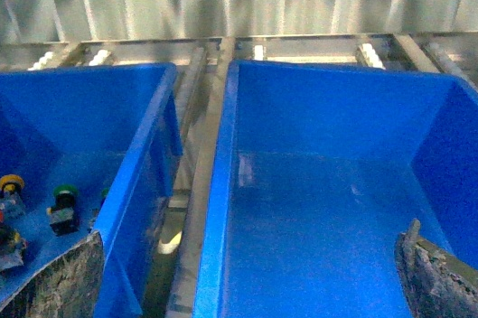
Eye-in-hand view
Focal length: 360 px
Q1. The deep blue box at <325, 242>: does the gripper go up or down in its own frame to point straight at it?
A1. Down

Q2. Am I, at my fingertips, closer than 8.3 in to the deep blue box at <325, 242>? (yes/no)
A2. No

